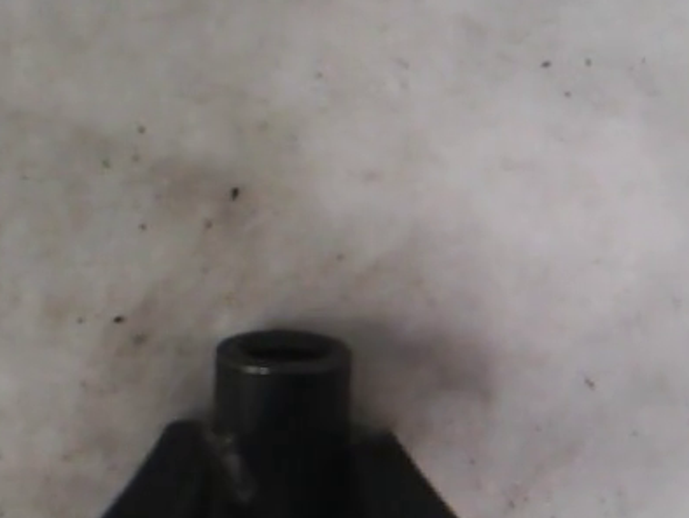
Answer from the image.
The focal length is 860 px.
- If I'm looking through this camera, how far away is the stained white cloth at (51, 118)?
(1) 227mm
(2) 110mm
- (2)
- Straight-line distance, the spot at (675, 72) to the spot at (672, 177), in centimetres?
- 1.4cm
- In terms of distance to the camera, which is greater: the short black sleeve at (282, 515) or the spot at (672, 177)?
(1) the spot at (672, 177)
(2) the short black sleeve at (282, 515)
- (1)
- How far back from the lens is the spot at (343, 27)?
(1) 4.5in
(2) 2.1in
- (1)
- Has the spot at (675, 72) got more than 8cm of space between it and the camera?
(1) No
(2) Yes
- (2)
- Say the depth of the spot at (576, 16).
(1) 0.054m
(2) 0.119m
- (2)
